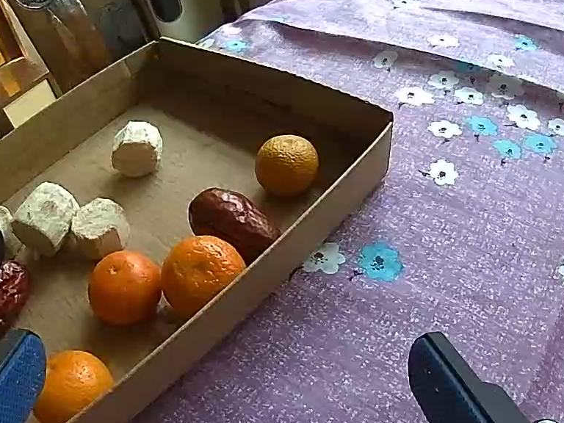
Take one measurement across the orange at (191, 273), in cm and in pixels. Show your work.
Actual size: about 3.4 cm
Endpoints: (166, 296), (227, 242)
Apparent size = sqrt((227 - 166)^2 + (296 - 242)^2) = 81 px
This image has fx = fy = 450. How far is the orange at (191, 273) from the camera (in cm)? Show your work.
Depth = focal length * actual size / apparent size = 450 * 3.4 / 81 = 18.9 cm
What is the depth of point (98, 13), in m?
1.921
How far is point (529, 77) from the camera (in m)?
0.278
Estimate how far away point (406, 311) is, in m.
0.183
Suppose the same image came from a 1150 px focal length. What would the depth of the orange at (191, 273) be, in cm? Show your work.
Depth = focal length * actual size / apparent size = 1150 * 3.4 / 81 = 48.3 cm
